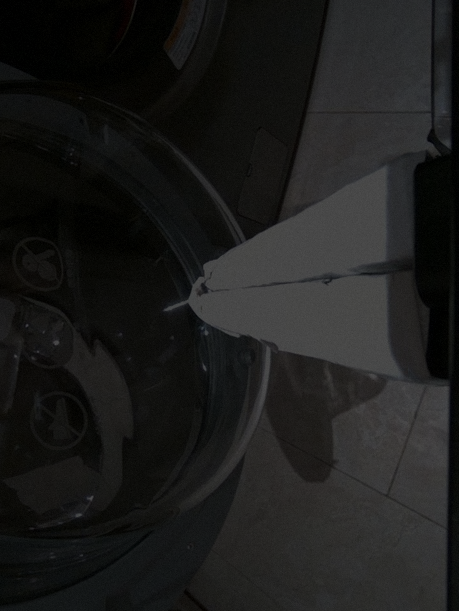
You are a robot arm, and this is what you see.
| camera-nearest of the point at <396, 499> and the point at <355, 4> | the point at <396, 499> |
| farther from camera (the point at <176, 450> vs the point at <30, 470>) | the point at <176, 450> |
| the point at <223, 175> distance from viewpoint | 0.720 meters |
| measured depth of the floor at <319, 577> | 0.773 meters |
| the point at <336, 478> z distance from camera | 0.761 meters |
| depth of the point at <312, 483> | 0.790 meters |
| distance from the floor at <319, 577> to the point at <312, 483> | 0.184 meters |
